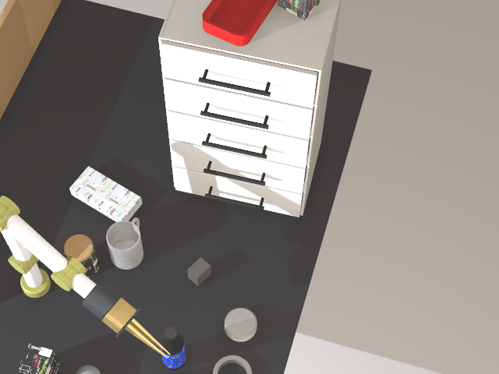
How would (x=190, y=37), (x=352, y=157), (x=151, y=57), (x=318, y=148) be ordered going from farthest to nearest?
(x=352, y=157) → (x=151, y=57) → (x=318, y=148) → (x=190, y=37)

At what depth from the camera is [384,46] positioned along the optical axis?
4169mm

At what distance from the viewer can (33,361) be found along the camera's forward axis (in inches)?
93.67

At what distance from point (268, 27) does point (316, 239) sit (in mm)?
718

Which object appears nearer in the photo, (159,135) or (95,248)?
(95,248)

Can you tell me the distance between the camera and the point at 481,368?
345.7cm

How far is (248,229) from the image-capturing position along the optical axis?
270.8cm

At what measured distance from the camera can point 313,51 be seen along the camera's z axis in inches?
85.56

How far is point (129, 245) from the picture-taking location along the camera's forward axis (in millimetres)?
2673

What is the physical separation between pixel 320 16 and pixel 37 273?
38.81 inches

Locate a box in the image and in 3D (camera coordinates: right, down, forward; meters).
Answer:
[105, 195], at (-0.399, 0.025, 2.709)

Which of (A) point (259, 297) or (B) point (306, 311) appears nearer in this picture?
(A) point (259, 297)

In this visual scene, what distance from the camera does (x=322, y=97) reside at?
240.7cm

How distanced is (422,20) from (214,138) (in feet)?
6.725

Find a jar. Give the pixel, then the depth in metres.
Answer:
(83,252), 2.536 metres

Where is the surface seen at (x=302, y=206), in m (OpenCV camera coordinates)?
(0.147, 0.055, 2.688)

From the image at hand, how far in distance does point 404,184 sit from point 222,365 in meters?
1.560

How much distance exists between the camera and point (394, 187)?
3822 millimetres

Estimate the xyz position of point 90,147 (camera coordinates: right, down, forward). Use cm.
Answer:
(-46.3, -11.4, 283.4)
